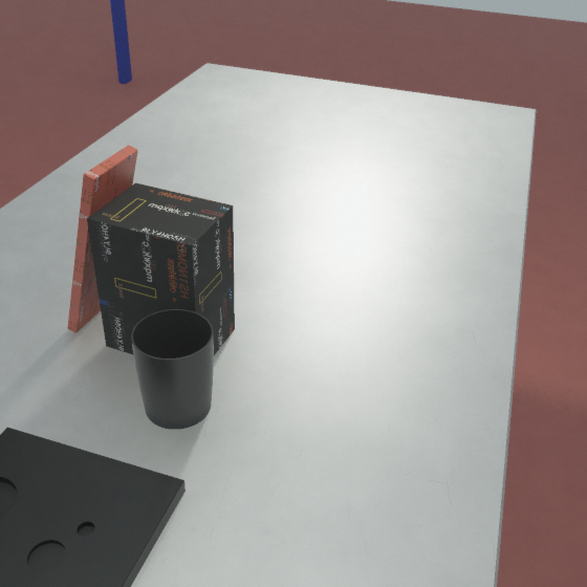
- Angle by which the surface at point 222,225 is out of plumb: 0 degrees
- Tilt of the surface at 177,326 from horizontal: 89 degrees
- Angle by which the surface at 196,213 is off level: 0 degrees
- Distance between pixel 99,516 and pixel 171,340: 13.7 cm
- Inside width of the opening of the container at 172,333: 5.3 cm
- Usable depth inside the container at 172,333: 6.4 cm
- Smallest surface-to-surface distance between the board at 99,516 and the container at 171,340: 4.4 cm
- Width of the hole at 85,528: 1.0 cm
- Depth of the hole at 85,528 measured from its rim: 0.4 cm
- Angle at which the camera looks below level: 35 degrees
